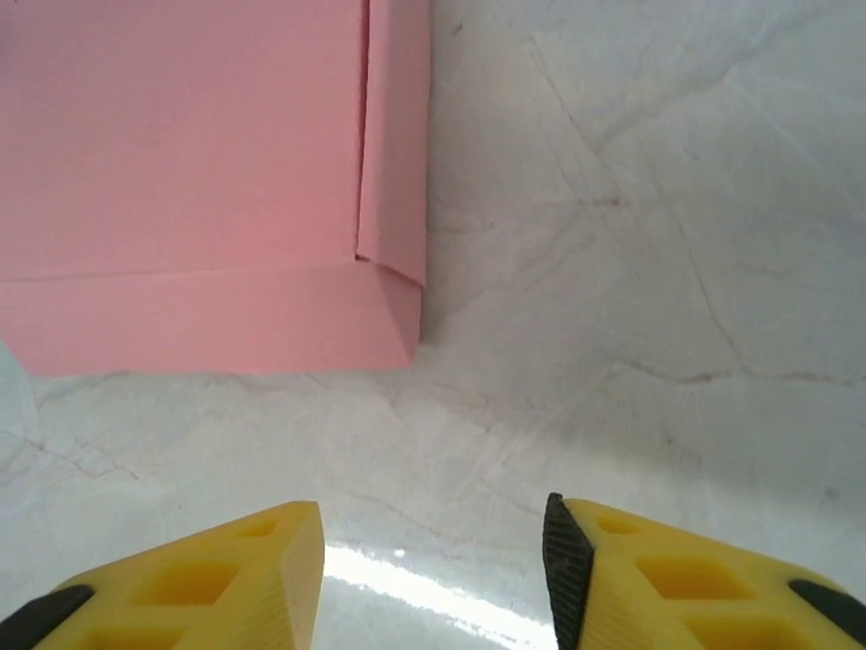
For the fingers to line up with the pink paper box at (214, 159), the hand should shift 2.3 in left.
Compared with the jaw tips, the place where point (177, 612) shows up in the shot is lower.
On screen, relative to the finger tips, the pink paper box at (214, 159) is higher.
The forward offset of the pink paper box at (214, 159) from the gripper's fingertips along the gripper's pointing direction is 3.2 in.
